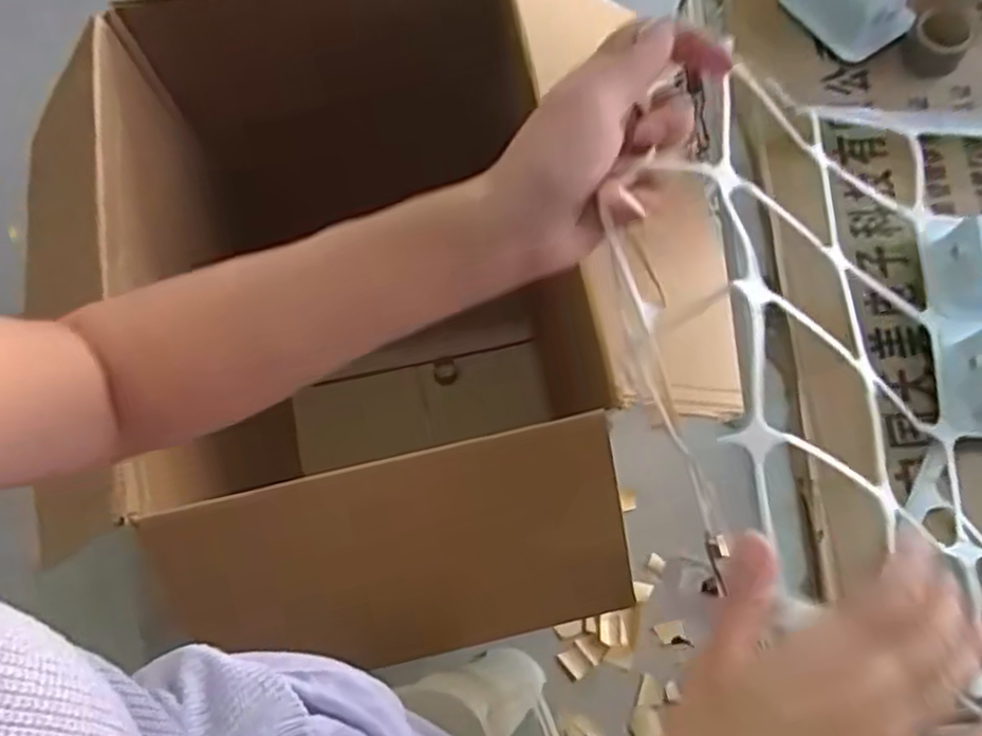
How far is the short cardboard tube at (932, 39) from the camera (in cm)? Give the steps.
Endpoints: (901, 45), (970, 45)
Physical size: about 4.6 cm
Size in the image = 970 - 901 = 69 px
Focal length: about 750 px
Depth = focal length * physical size / size in the image = 750 * 4.6 / 69 = 50.0 cm
